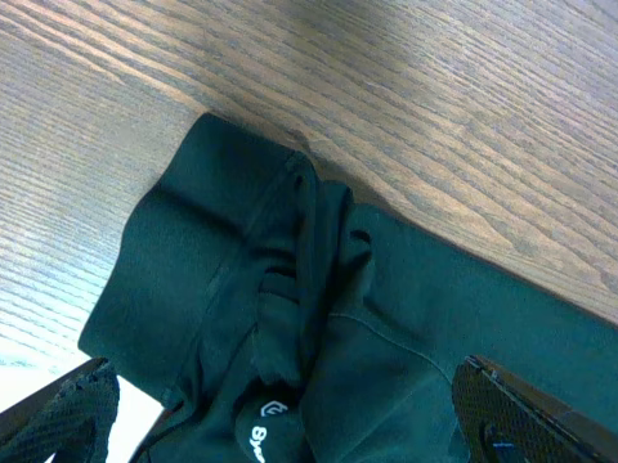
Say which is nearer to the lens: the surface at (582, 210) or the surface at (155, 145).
surface at (155, 145)
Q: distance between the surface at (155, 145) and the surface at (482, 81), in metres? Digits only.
0.24
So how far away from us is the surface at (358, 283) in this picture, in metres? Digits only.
0.27
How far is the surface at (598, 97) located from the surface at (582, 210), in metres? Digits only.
0.09
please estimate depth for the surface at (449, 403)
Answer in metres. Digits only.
0.29
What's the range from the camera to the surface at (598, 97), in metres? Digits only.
0.33
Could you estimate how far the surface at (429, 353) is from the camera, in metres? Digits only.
0.29
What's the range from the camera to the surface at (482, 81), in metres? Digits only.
0.31
